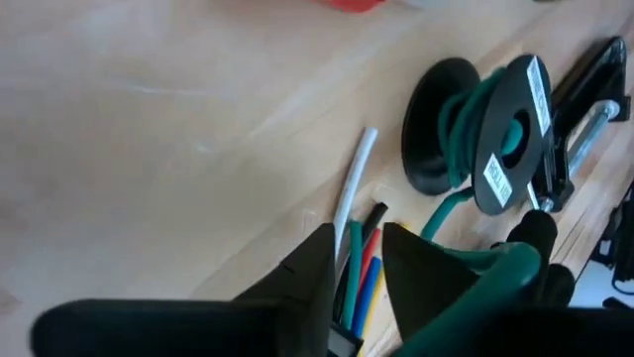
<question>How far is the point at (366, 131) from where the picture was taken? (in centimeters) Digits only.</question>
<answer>12.9</answer>
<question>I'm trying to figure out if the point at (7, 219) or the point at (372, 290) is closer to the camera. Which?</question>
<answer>point at (7, 219)</answer>
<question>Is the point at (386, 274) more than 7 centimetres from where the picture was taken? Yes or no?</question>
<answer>Yes</answer>
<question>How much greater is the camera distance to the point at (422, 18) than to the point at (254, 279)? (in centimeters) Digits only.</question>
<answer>2.1</answer>
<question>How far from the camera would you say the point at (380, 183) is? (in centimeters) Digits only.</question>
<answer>14.2</answer>
